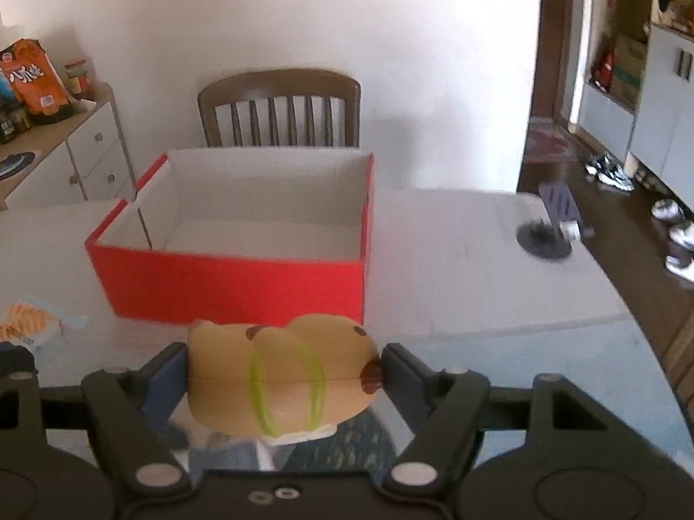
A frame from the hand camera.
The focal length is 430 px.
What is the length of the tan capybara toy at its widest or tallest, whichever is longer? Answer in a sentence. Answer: At full length, the tan capybara toy measures close to 6.0 centimeters.
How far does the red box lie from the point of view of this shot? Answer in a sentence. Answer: The camera is separated from the red box by 38.9 centimeters.
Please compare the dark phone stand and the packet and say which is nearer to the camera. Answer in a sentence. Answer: In the depth comparison of the dark phone stand and the packet, the closer one is the packet.
